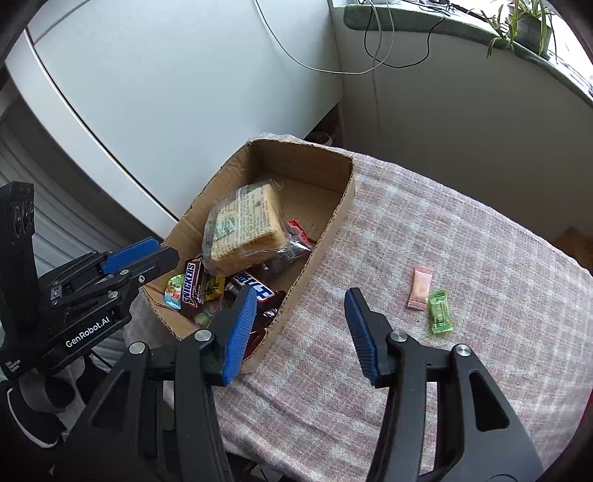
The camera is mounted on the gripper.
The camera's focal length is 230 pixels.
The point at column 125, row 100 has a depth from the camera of 19.0 cm.
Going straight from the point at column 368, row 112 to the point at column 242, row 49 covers 46.1 cm.
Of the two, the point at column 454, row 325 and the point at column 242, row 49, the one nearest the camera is the point at column 454, row 325.
